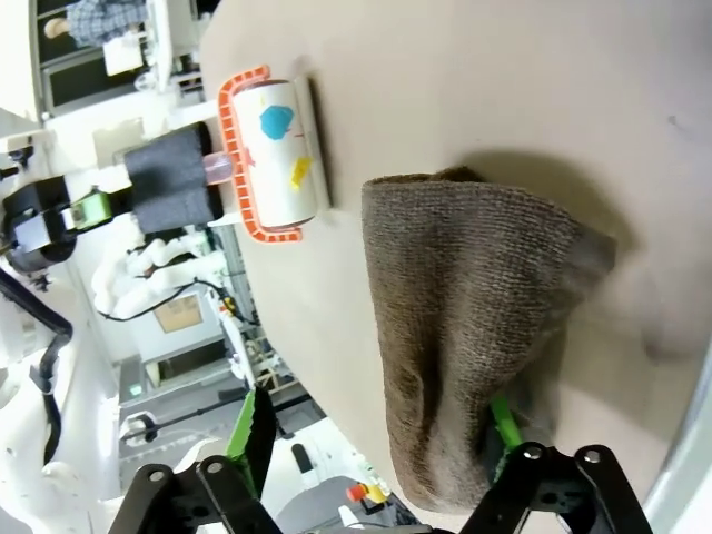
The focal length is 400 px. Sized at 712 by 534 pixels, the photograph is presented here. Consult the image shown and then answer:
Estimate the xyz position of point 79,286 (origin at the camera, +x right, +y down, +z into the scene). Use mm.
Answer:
(-3646, 162, 4525)

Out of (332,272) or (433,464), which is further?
(332,272)

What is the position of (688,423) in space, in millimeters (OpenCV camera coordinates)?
(124, 55, 106)

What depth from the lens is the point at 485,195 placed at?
0.367 ft

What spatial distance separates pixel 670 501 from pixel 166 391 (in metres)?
5.60

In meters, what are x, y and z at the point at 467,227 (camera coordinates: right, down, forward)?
(0.034, -0.014, 0.119)

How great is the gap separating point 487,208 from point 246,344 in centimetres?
224.8

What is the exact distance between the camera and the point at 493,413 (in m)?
0.13

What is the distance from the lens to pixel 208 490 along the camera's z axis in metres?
0.09

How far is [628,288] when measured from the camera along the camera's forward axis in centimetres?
12.3

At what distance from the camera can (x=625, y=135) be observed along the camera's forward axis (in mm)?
106

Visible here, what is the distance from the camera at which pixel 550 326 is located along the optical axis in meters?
0.13

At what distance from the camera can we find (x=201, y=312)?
3.01 metres

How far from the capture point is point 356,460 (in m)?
0.70

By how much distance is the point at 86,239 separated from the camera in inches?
175.91

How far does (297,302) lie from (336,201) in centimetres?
22.7

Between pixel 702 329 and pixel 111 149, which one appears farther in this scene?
pixel 111 149

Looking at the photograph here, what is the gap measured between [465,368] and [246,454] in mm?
76

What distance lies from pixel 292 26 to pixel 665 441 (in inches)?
14.43

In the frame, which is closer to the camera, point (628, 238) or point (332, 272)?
point (628, 238)

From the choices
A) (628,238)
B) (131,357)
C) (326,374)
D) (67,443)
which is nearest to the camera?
(628,238)

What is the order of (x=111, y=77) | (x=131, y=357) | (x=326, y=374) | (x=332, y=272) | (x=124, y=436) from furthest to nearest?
(x=131, y=357) > (x=111, y=77) > (x=124, y=436) > (x=326, y=374) > (x=332, y=272)

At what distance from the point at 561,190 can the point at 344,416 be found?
0.43 metres
